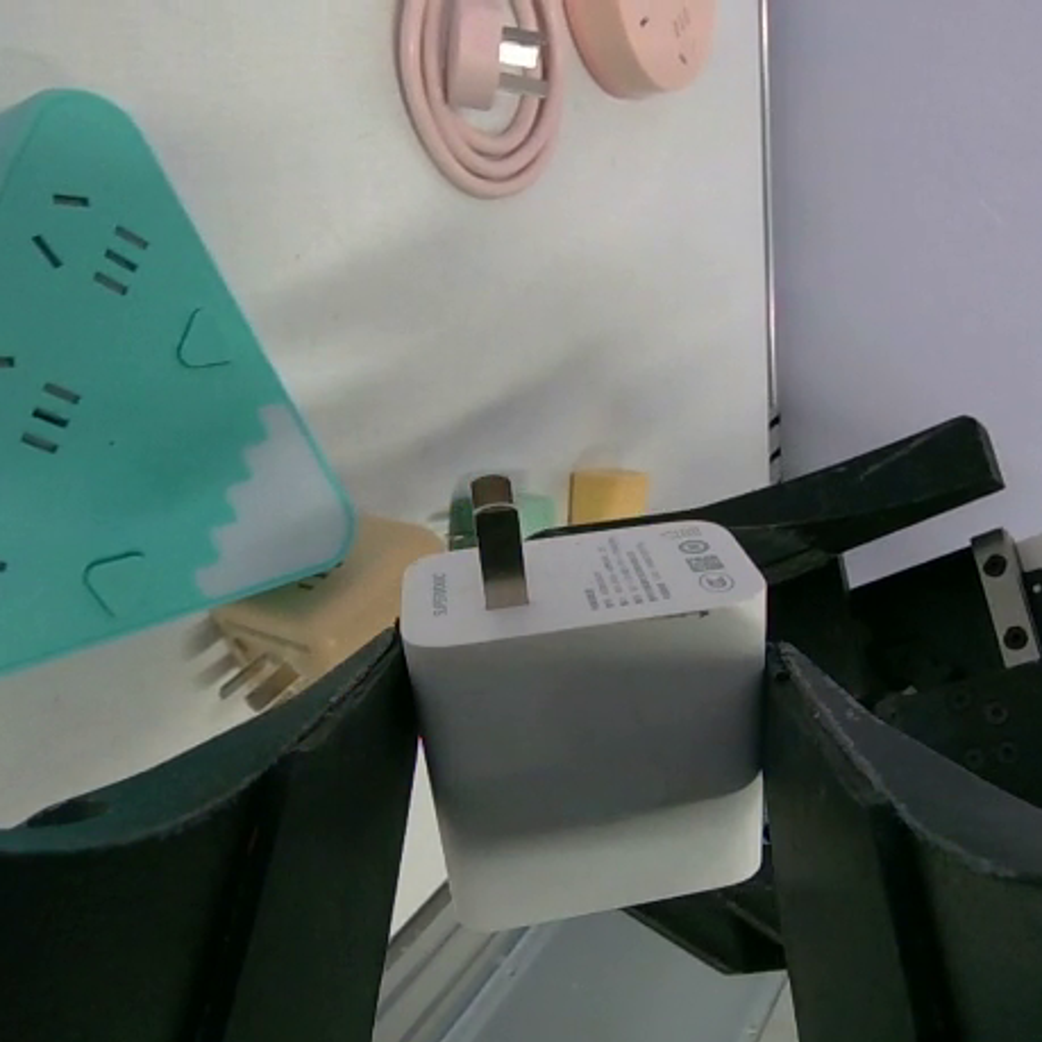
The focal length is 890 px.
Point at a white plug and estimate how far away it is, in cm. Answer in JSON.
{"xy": [591, 750], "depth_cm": 13.3}
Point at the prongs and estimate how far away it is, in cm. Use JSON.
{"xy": [500, 552], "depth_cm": 12.9}
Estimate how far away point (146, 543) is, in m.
0.223
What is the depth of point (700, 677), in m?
0.132
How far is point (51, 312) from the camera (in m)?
0.201
